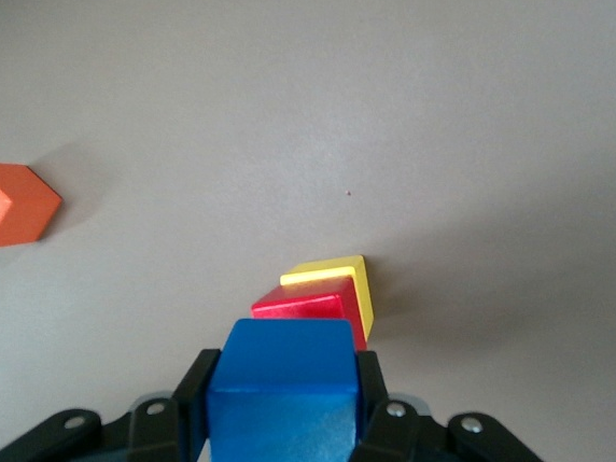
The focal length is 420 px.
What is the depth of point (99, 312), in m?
0.352
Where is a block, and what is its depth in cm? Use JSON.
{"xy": [15, 205], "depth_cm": 31.4}
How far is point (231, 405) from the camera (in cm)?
13.1
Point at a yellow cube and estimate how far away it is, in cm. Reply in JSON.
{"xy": [348, 266], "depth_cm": 26.0}
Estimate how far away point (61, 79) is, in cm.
34.3
